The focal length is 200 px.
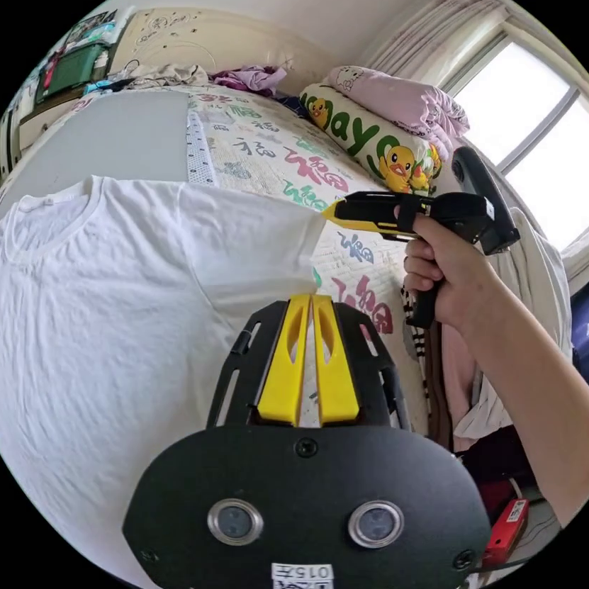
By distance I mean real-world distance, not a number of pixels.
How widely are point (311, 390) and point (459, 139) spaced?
5.063 ft

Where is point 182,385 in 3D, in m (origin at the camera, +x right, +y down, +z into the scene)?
(-0.092, 0.073, 0.138)

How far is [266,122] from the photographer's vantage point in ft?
2.024

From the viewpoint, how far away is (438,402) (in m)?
0.249

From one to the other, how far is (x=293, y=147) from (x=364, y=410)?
0.712 meters

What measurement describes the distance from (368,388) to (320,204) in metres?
0.406

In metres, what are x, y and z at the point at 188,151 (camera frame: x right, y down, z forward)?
(-0.220, -0.284, 0.306)

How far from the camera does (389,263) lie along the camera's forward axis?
0.408 meters

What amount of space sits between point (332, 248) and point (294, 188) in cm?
16.9

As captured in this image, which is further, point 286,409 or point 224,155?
point 224,155

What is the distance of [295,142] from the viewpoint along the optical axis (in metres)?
0.594

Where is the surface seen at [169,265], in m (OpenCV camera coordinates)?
(-0.134, -0.030, 0.187)

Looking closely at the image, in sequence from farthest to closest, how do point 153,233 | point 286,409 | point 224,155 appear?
point 224,155, point 153,233, point 286,409

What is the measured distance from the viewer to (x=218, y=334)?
0.176 metres

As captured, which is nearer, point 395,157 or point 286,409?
point 286,409

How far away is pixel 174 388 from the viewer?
0.439ft

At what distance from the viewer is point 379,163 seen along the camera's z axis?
0.733m

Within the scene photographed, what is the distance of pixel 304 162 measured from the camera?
1.647 ft

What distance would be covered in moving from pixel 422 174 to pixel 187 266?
101.8cm

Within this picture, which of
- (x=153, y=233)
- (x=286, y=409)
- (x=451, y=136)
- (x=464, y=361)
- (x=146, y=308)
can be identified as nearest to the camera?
(x=286, y=409)

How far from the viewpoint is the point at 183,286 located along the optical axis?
186 millimetres

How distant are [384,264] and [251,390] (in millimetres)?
399

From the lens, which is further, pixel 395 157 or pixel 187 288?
pixel 395 157
